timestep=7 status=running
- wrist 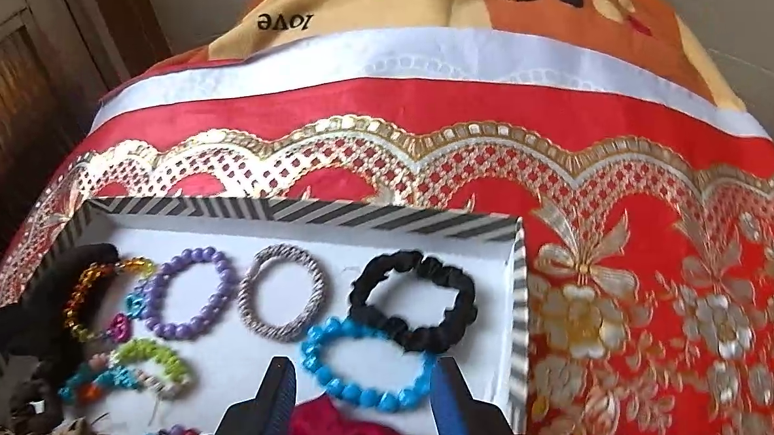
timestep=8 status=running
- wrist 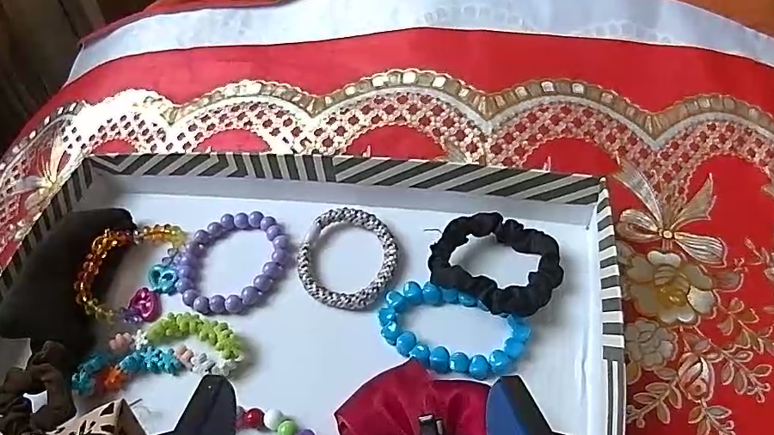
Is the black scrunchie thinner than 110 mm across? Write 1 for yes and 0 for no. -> 1
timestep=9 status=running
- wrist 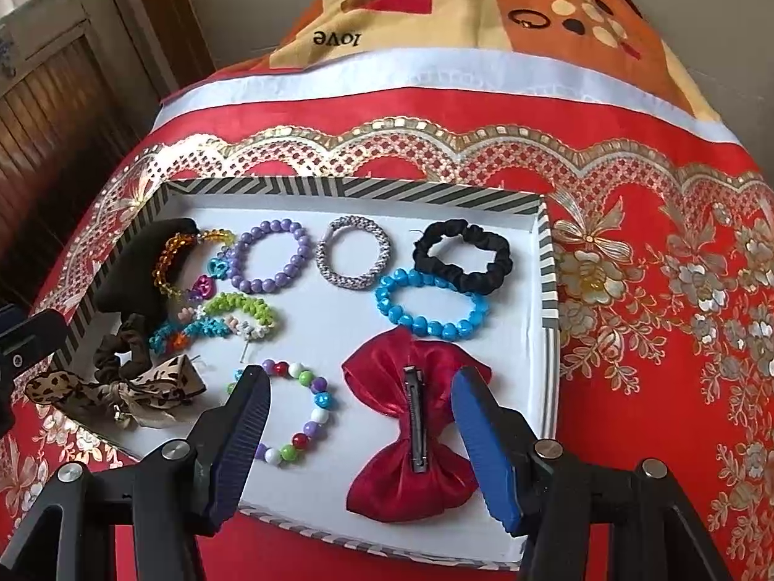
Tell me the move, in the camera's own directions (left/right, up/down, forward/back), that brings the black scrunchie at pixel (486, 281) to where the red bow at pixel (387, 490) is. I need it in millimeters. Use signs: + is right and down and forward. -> (-66, +101, -61)
